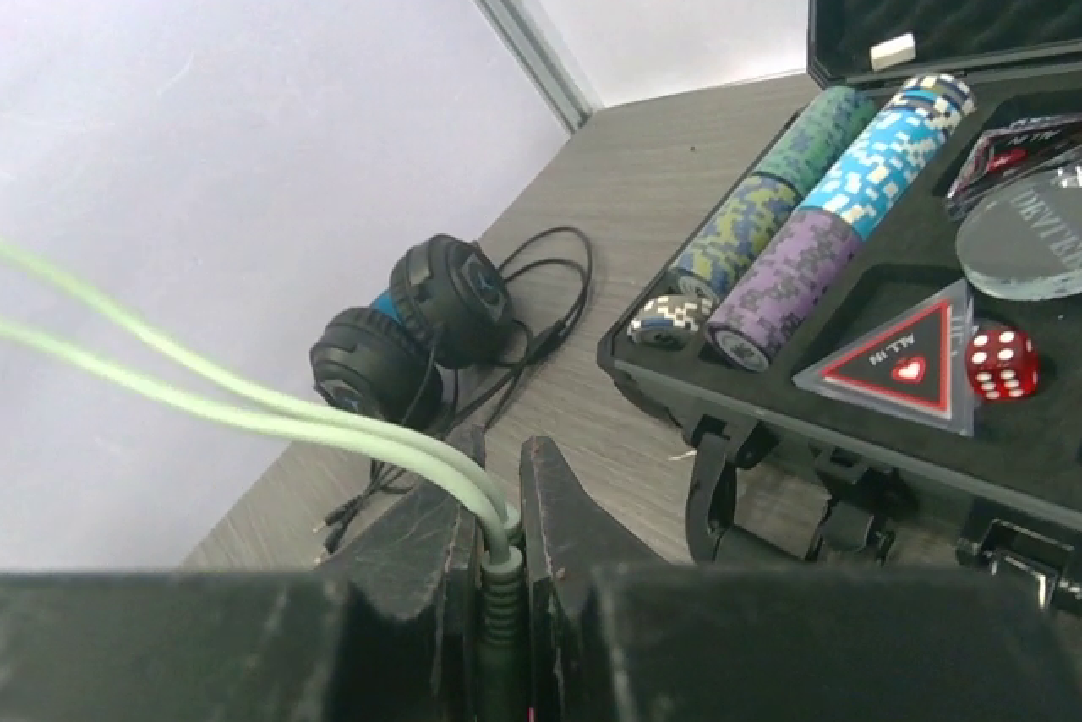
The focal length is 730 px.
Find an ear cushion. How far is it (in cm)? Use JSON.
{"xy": [366, 354], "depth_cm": 50.7}
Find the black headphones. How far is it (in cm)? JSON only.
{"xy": [435, 323], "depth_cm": 51.1}
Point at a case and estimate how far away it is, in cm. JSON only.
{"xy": [1052, 24], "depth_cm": 32.9}
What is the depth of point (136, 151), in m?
0.664
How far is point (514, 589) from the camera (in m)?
0.096
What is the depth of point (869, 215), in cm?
31.7
